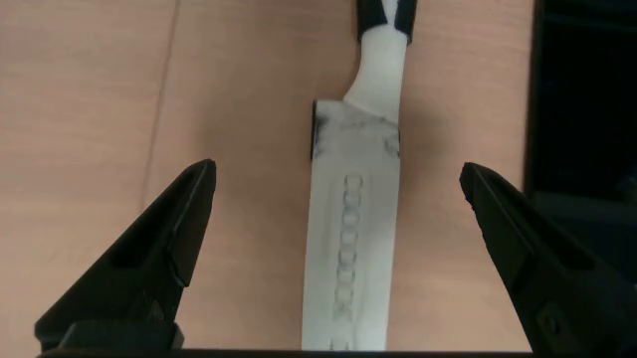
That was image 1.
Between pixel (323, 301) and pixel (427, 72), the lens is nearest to pixel (323, 301).
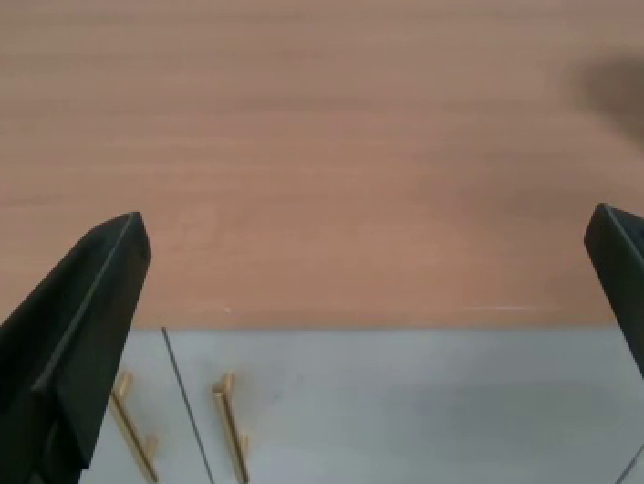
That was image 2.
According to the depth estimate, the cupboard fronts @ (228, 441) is 48 cm from the camera.
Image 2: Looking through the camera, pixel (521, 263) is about 41 cm away.
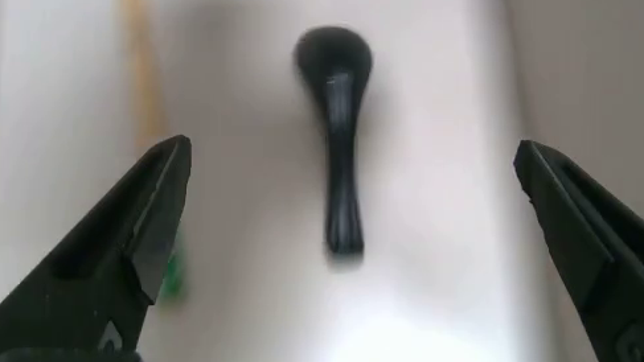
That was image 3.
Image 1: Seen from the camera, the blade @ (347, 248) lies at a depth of 17 cm.
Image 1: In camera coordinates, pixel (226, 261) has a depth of 18 cm.
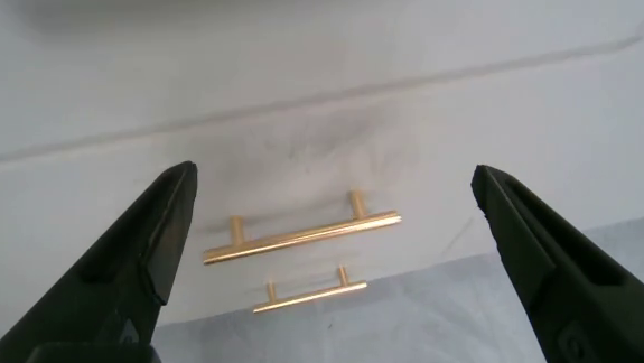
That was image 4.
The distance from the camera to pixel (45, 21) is 16 cm.
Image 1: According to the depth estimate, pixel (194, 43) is 19 cm from the camera.
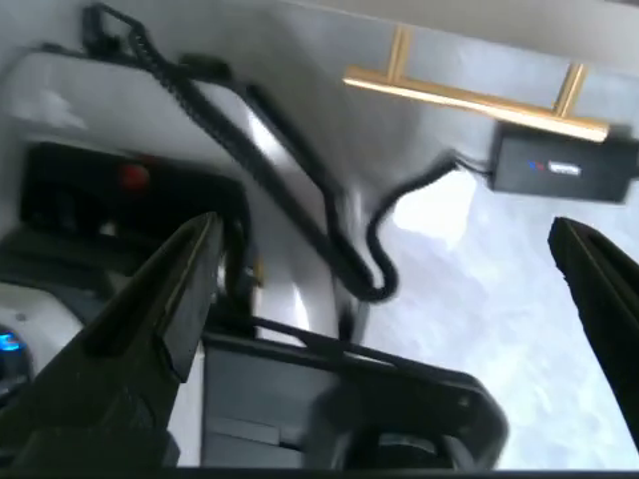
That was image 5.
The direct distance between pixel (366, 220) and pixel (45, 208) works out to 50 cm.
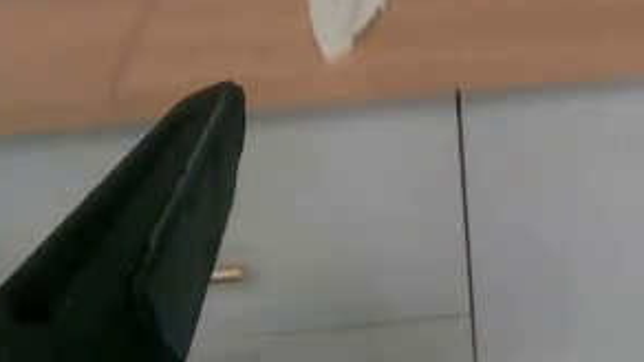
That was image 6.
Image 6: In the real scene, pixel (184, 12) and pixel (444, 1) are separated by 13 cm, point to point.
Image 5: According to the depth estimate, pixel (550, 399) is 92 cm from the camera.
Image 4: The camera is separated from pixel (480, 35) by 24 cm.
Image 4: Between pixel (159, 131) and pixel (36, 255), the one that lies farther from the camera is pixel (36, 255).
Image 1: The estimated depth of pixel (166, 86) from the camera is 19 cm.
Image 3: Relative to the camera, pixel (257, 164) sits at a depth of 27 cm.
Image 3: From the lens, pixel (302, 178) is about 26 cm away.
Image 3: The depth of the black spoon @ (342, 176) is 26 cm.
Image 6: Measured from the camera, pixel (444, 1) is 36 cm away.
